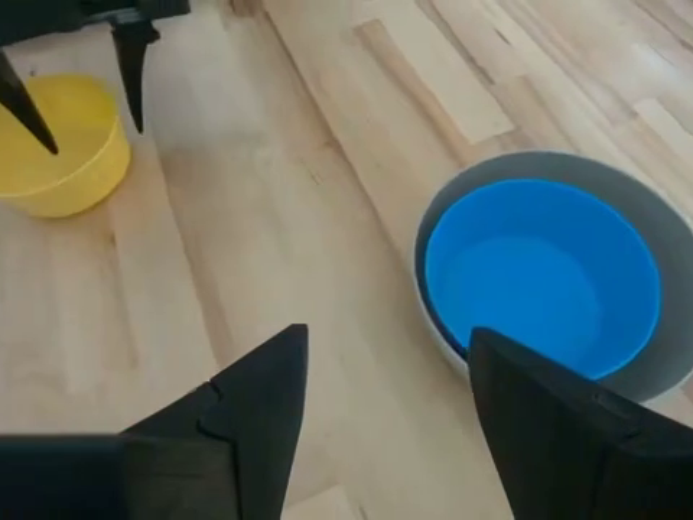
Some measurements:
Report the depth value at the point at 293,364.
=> 8.7cm or so.
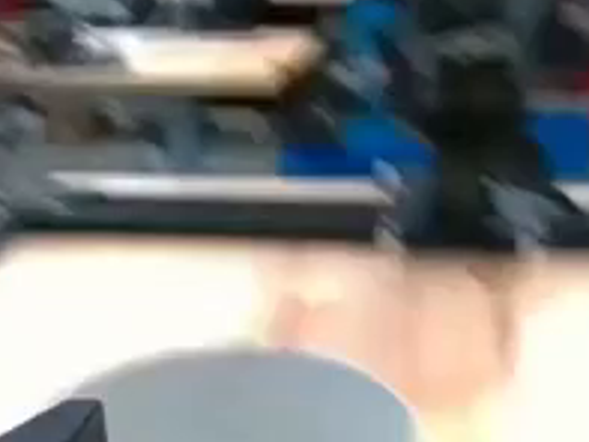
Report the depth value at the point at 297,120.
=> 247.3cm or so.
